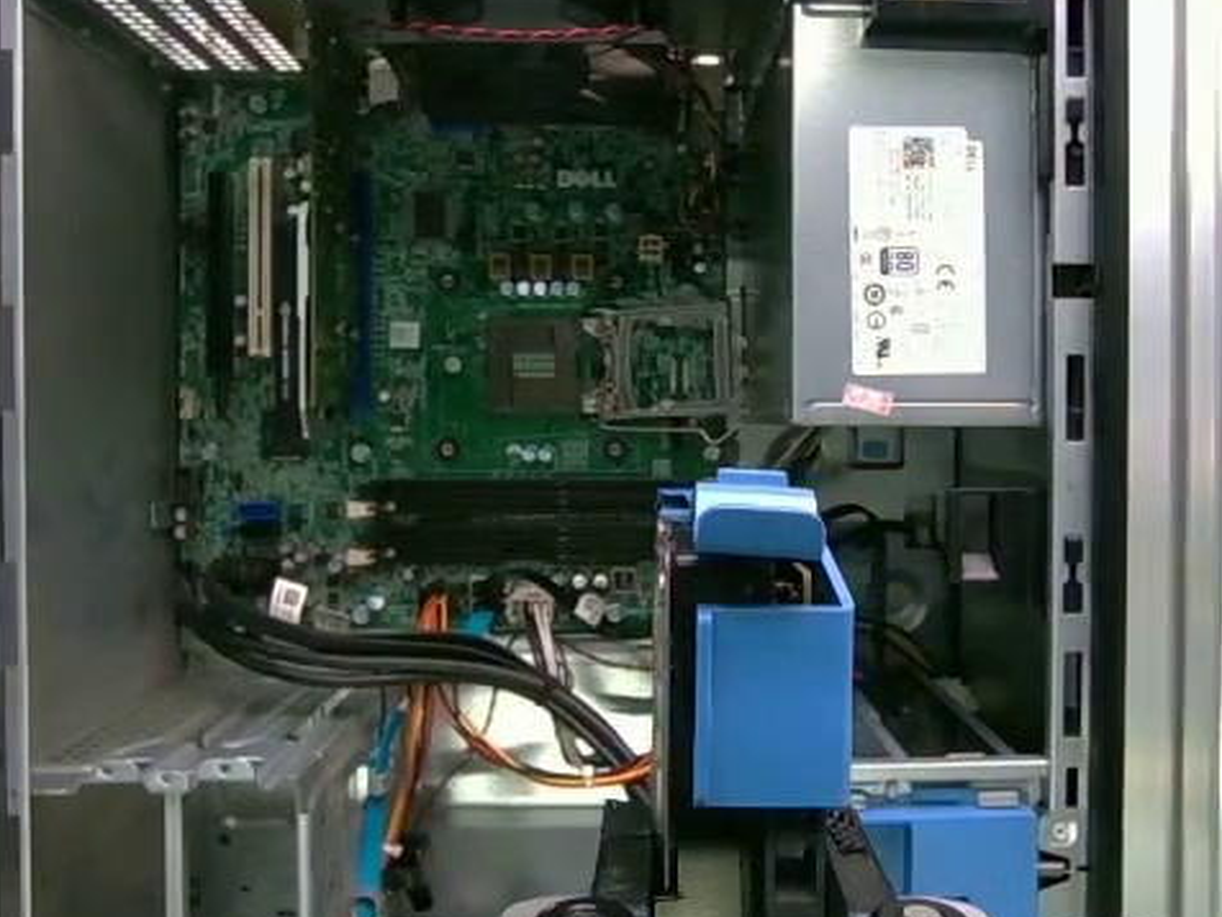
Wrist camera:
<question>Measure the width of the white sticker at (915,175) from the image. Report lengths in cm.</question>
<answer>Looks like 4.2cm.</answer>
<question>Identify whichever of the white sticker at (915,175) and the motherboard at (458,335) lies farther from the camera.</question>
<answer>The motherboard sits farther back.</answer>
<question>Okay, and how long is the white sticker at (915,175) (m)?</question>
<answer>I'd guess 0.077m.</answer>
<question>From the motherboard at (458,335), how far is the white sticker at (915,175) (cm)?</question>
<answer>I get 22.1cm.</answer>
